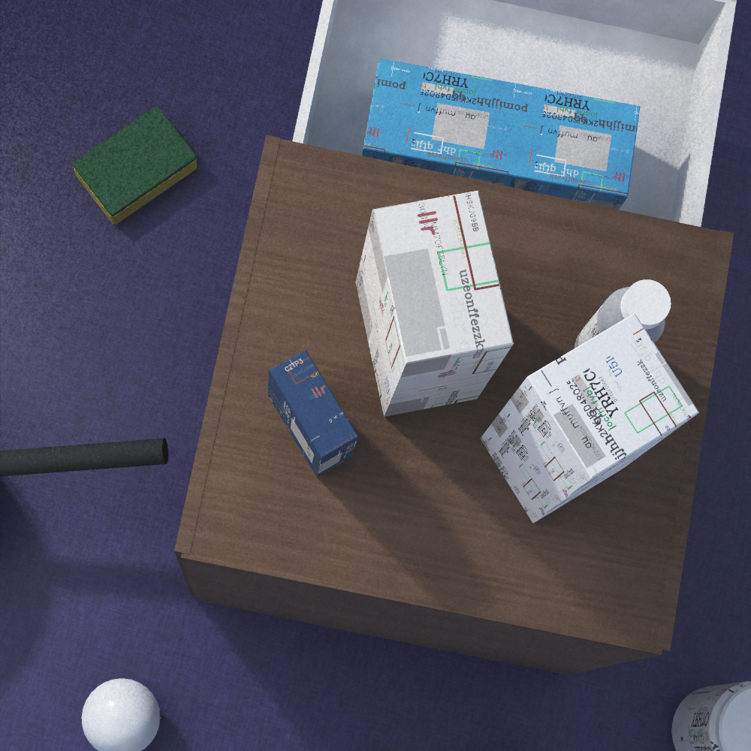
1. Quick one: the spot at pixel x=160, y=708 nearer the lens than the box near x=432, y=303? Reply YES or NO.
NO
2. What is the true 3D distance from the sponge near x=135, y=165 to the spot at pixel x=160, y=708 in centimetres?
Going straight from the sponge near x=135, y=165 to the spot at pixel x=160, y=708 covers 49 cm.
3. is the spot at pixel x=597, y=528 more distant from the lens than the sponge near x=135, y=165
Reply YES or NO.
NO
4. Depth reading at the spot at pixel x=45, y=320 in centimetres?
The range from the camera to the spot at pixel x=45, y=320 is 157 cm.
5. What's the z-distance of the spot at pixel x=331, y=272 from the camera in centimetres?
The estimated depth of the spot at pixel x=331, y=272 from the camera is 122 cm.
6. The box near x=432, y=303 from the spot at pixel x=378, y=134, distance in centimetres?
The spot at pixel x=378, y=134 lies at a distance from the box near x=432, y=303 of about 28 cm.
